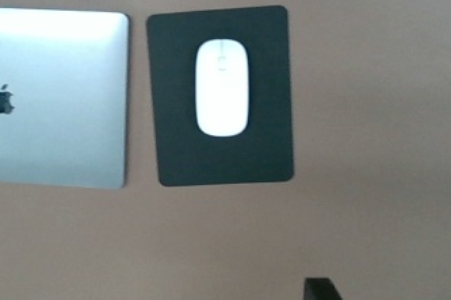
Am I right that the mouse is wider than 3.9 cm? yes
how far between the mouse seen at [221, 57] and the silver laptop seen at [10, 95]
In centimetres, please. 25.6
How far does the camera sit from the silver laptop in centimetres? 62.9
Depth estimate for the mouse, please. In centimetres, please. 59.7
